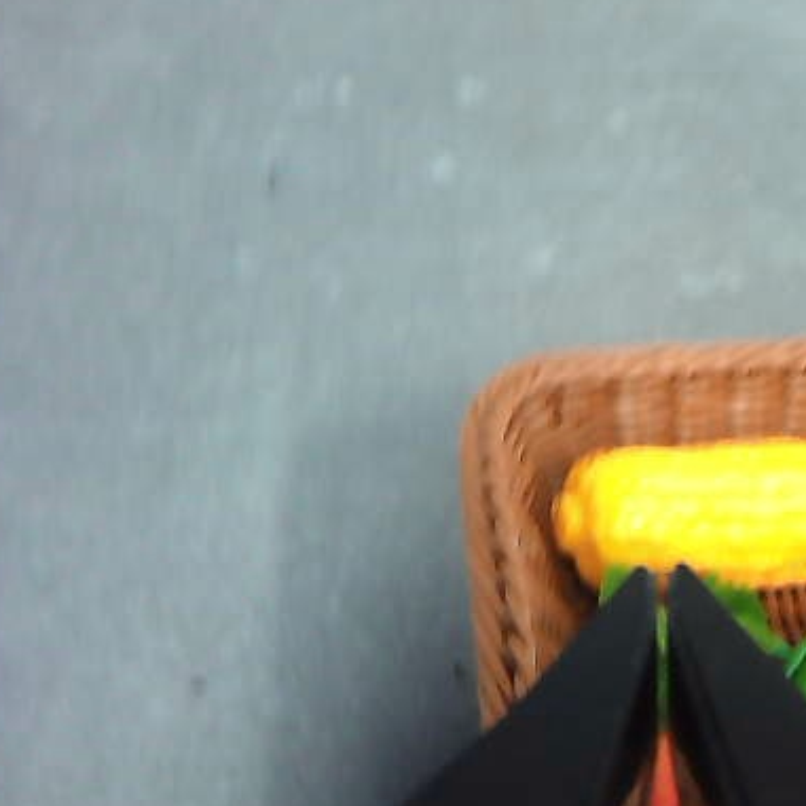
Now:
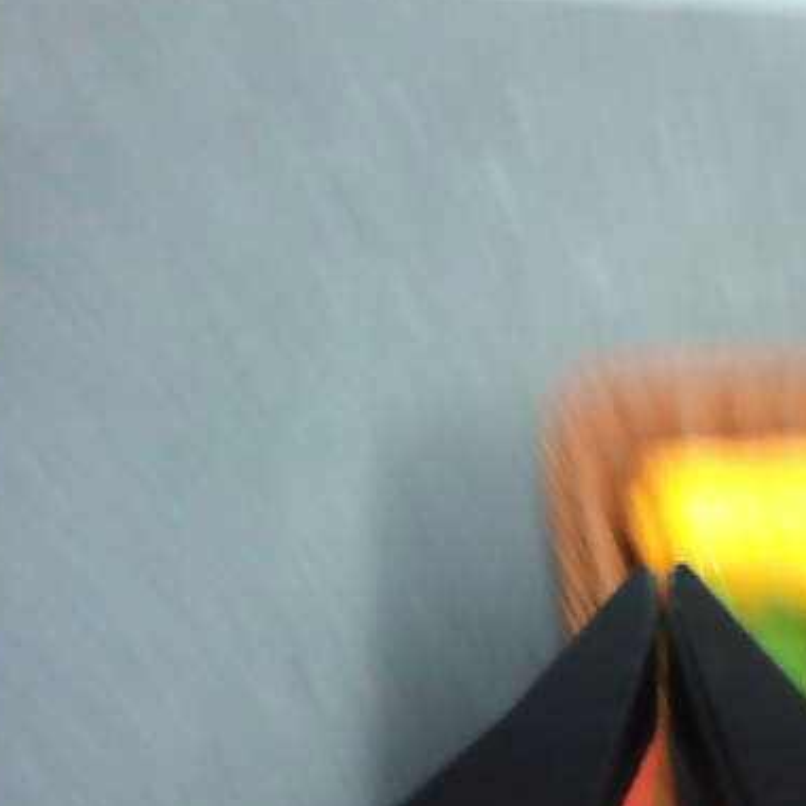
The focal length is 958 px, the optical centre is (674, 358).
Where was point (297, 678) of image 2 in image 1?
[199, 703]
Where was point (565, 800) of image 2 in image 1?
on the gripper
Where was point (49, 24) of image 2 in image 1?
out of view
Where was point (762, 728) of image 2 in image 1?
on the gripper
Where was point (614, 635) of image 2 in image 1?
on the gripper
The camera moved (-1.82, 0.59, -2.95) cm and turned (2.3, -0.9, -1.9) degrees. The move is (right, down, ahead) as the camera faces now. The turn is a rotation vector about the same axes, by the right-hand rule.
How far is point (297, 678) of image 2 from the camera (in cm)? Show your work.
Match in image 1: (199, 703)
Lens distortion: small
Without the rotation = (199, 703) rotated by (-2.3, 0.9, 1.9) degrees = (199, 728)
Shift in x = 199 - 297 = -98 px
Pixels from centre = 199 - 674 = -475 px
Depth = (focal length * move right - pixels from centre * move ahead) / shift = (958 * (-1.82) - (-475) * (-2.95)) / (-98) = (-1743.56 - 1401.25) / (-98) = -3144.81 / (-98) = 32.1 cm
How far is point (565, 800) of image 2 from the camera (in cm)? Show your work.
Match in image 1: it moves with the camera, so can't triangulate
Depth by eye ~ 7.4 cm
